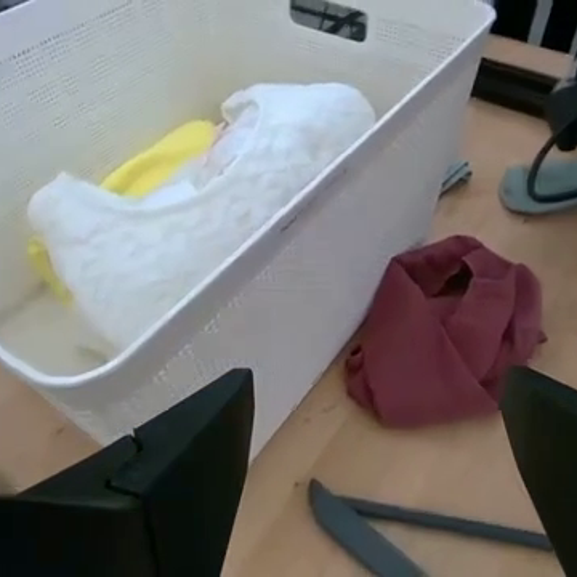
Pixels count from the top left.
Given the gripper's current pointing direction, how far ahead of the fingertips is the maroon cloth @ (449,327)? A rough figure will do. -> 27 cm
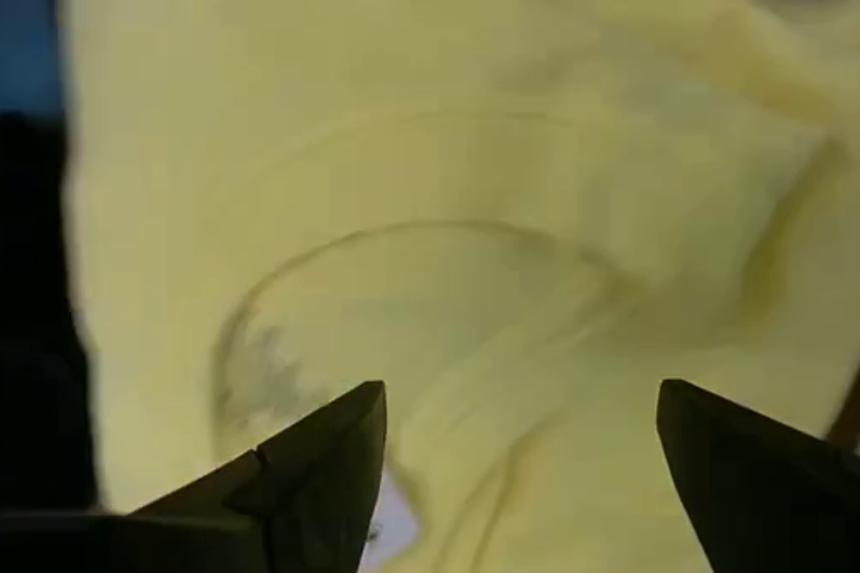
Given the gripper's current pointing direction, how far ahead of the fingertips is the yellow cloth @ (482,255)? A rough figure will do. -> 3 cm
